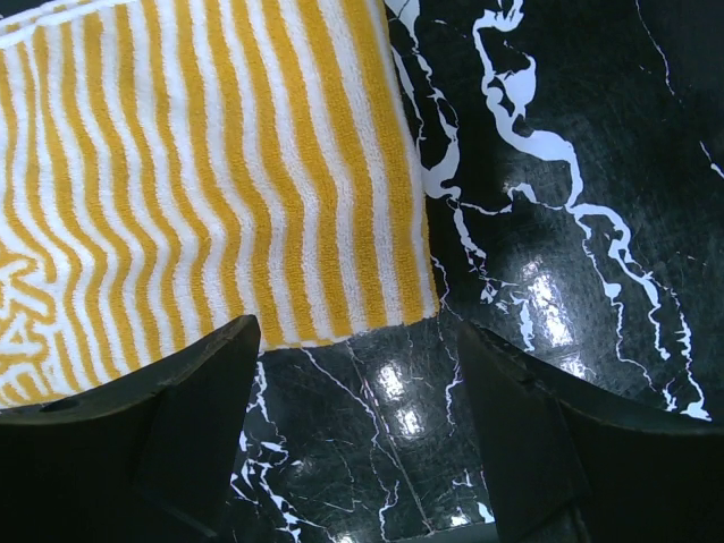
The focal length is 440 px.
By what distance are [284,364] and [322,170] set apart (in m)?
0.11

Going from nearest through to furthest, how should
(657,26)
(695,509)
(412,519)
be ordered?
1. (695,509)
2. (657,26)
3. (412,519)

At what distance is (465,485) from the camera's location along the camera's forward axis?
0.23 metres

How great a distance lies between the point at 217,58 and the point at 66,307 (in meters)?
0.15

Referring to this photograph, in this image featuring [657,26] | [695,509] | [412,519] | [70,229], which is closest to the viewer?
[695,509]

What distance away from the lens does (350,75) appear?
0.554 ft

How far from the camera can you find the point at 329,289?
0.630 feet

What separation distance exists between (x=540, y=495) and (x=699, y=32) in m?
0.19

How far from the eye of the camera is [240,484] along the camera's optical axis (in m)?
0.27

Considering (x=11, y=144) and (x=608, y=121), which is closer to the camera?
(x=608, y=121)

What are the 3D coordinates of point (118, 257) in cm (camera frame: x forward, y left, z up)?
(21.8, 12.0, 0.7)

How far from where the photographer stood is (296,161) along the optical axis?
18.3 centimetres

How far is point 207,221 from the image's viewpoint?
20.1 cm

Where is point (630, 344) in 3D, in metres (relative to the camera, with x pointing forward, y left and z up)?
(0.199, -0.122, -0.033)

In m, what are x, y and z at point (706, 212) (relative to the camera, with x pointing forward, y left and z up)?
(0.181, -0.143, 0.024)

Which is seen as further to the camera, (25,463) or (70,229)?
(70,229)

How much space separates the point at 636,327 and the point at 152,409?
0.20 m

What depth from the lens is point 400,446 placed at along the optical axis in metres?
0.24

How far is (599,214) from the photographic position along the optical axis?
0.19 m

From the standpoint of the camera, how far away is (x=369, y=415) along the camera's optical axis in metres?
0.24

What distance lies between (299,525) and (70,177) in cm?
23.0

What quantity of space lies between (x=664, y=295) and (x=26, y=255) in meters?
0.31
